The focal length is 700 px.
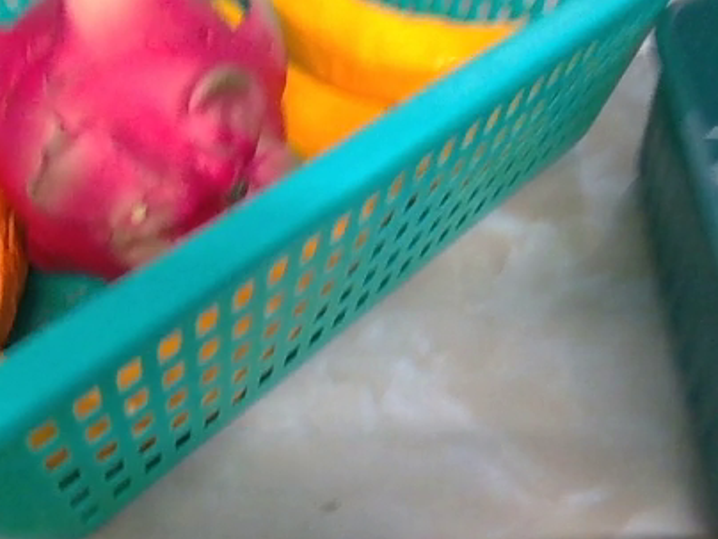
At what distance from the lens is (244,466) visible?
0.690ft

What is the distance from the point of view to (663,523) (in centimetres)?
19.7

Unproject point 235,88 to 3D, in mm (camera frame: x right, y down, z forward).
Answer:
(-35, -51, 200)

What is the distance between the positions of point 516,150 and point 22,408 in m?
0.189

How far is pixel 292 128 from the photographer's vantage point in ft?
0.915

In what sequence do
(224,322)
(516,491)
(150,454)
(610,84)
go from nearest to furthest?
(224,322) → (150,454) → (516,491) → (610,84)

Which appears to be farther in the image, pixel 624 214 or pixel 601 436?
pixel 624 214

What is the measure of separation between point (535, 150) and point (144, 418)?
0.175m

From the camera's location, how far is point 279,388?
23.0 centimetres

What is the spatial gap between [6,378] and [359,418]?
5.25 inches

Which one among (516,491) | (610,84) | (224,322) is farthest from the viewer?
(610,84)

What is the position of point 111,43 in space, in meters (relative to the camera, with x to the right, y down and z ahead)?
(-0.069, -0.063, 0.194)

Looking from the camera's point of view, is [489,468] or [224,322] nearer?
[224,322]

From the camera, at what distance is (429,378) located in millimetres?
233

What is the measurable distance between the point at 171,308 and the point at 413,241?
4.93 inches

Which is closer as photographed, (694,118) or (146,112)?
(146,112)

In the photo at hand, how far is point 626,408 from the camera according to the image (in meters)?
0.225

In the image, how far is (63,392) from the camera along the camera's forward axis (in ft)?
0.349

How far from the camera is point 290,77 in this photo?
291 mm

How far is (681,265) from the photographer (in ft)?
0.731

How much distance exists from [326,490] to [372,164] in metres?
0.107

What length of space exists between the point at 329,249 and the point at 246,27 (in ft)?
0.314

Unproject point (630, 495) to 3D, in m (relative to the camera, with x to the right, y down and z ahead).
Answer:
(0.078, 0.065, 0.204)
